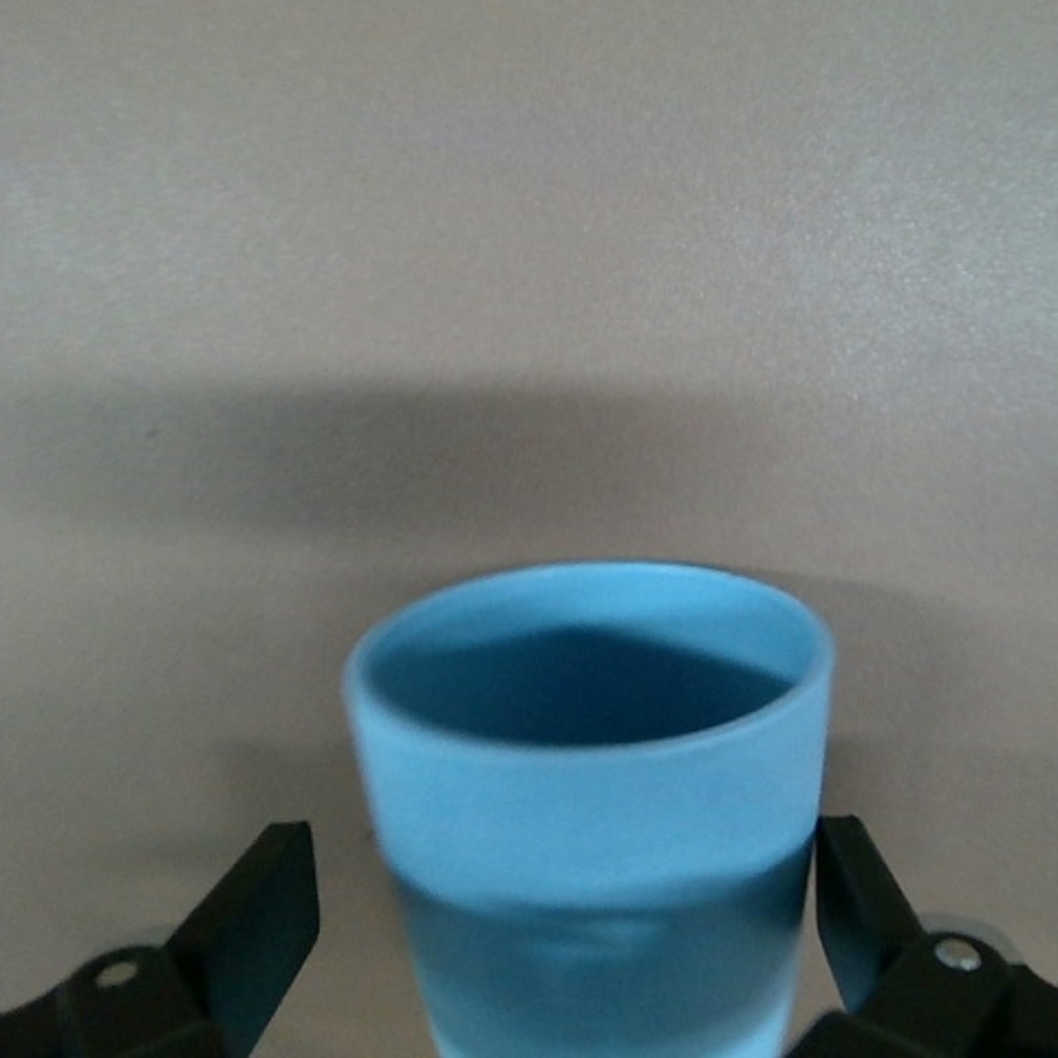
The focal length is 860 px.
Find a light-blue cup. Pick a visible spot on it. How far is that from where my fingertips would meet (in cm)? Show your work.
Where the fingertips would meet: pixel (568, 843), depth ≈ 16.4 cm
Light-blue cup: pixel (598, 891), depth ≈ 11.6 cm
Forward = object depth - fingertip depth = 11.6 - 16.4 = -4.8 cm
Right of the fingertips ≈ 0.7 cm
Down from the fingertips ≈ -1.1 cm
Total distance = sqrt(forward^2 + right^2 + down^2) = sqrt((-4.8)^2 + 0.7^2 + (-1.1)^2) = 5.0 cm
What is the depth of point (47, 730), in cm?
18.6
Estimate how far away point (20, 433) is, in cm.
17.3
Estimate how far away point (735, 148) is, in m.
0.15
